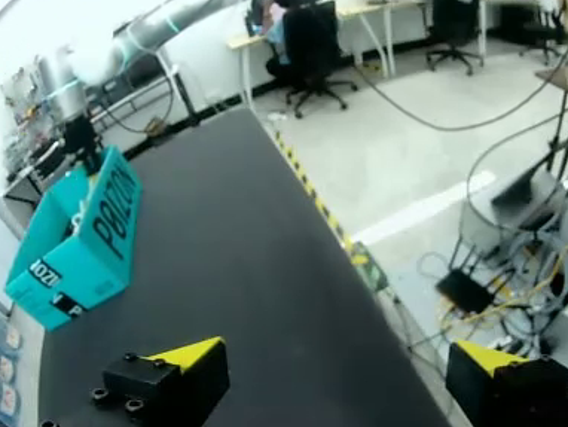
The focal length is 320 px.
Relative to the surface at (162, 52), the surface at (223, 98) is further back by 2.3 ft.
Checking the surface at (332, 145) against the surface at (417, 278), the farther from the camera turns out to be the surface at (332, 145).
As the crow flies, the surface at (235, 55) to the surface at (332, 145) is 5.3 ft.
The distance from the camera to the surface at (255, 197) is 2.1 ft.
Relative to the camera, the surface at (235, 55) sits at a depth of 9.6 ft.
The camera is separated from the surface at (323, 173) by 6.4 ft.
